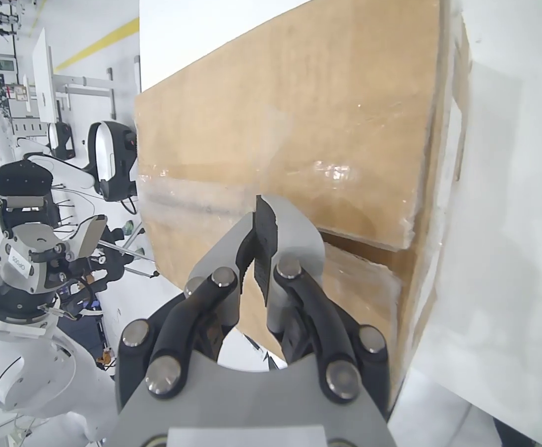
Could you estimate how far the spot at (499, 63) is from the camera? No need to be exact. Roughly 18 cm
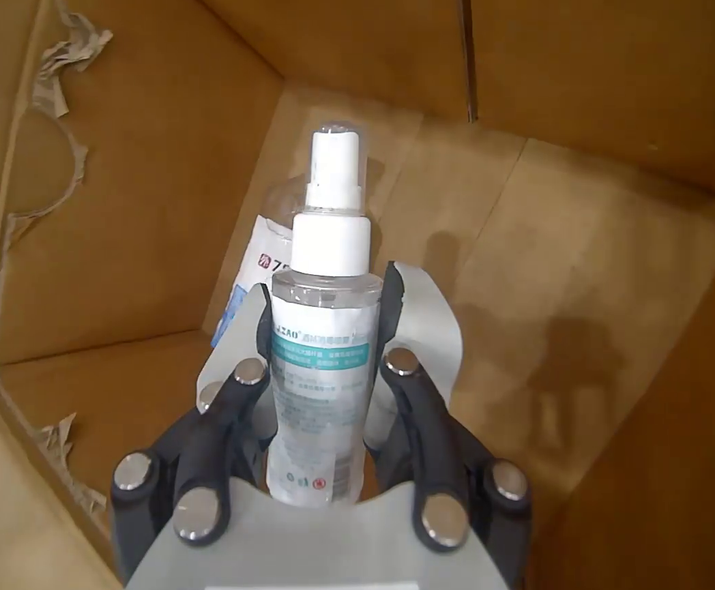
Could you estimate how far the white-capped spray bottle at pixel (323, 325) is from the camera? No need to be exact. Roughly 10 cm
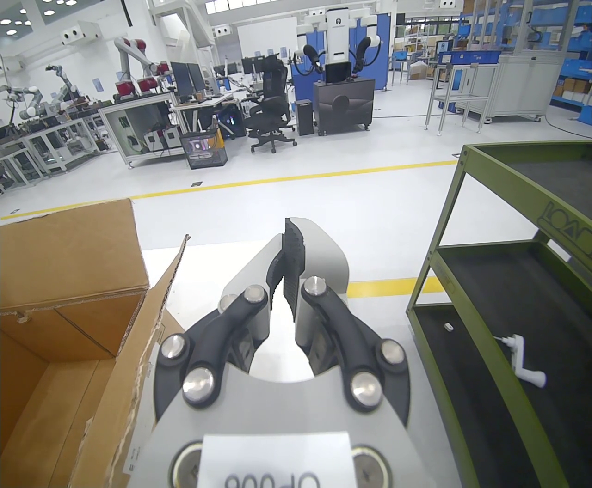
Could you estimate how far the green cart at pixel (509, 296) is from the camera? No need to be exact. Roughly 56 cm
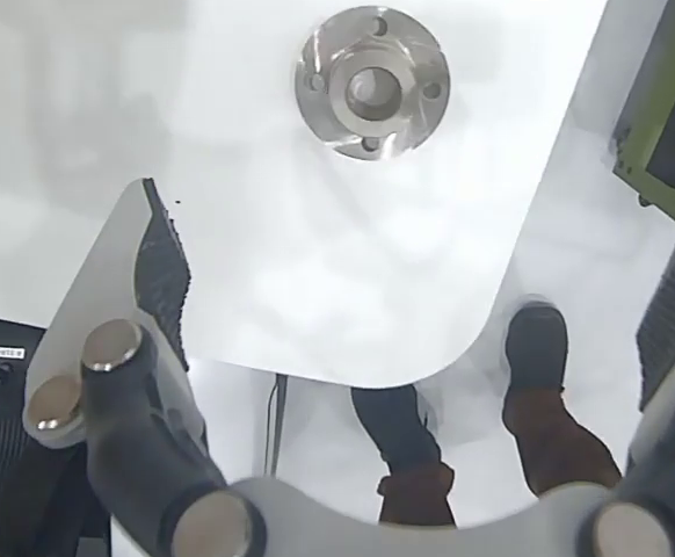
Could you estimate how far the spot at (582, 236) is from the camera? No need to be exact. Roughly 90 cm
